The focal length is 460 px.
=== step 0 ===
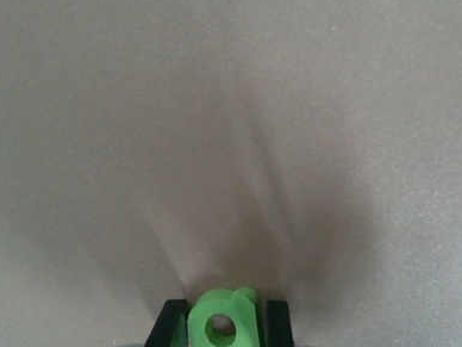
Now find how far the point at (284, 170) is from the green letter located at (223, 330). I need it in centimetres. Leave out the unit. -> 6
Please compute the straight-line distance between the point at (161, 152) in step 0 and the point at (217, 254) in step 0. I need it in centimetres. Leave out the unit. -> 4
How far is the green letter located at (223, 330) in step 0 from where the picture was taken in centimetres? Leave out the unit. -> 16
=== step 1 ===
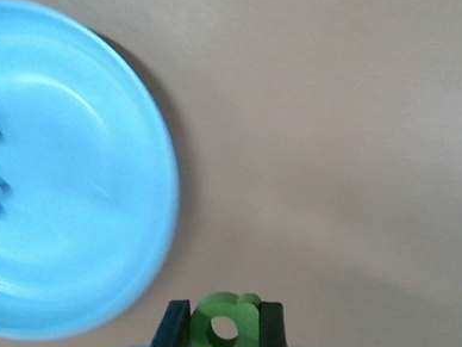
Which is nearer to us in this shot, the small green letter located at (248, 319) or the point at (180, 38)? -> small green letter located at (248, 319)
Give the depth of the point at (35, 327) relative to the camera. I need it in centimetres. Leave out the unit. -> 29
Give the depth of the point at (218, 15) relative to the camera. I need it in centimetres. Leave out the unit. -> 27
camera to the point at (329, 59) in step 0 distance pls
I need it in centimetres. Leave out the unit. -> 14
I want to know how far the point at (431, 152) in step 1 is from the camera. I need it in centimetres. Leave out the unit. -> 27
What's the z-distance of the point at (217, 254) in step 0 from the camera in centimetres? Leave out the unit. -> 15
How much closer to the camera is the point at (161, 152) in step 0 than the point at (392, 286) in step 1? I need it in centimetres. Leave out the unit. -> 13
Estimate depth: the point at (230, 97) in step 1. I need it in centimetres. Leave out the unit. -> 27
